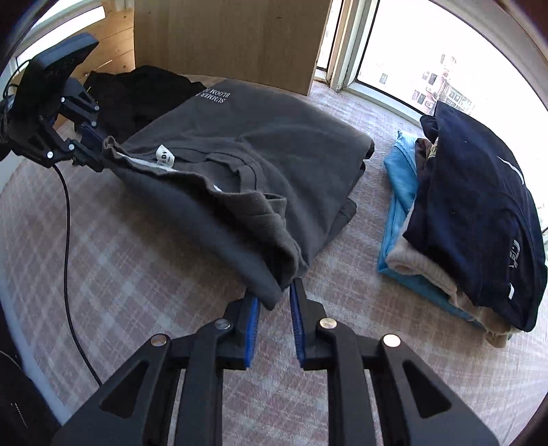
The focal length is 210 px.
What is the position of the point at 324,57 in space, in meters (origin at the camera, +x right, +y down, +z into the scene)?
(0.104, -0.364, 0.324)

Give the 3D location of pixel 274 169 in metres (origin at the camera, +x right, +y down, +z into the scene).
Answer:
(0.000, -0.041, 0.141)

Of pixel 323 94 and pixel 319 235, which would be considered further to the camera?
pixel 323 94

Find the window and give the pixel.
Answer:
[428,51]

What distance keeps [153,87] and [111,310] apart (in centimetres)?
35.6

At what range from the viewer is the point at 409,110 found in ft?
1.096

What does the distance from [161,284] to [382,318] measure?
0.591ft

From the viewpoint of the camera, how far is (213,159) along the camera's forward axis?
5.35 inches

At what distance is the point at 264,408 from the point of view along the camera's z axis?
0.108 m

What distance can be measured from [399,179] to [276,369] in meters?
0.224

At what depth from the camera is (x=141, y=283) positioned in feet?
0.469

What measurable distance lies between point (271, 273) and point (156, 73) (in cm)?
43.7

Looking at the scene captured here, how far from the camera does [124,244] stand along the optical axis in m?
0.156

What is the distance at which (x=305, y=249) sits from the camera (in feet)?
0.416

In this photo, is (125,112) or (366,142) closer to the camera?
(366,142)

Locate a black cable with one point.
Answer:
[67,242]

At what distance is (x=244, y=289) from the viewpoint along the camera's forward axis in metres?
0.151

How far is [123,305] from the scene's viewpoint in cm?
13.2

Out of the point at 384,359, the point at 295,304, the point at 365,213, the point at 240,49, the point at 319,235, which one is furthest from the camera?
the point at 240,49
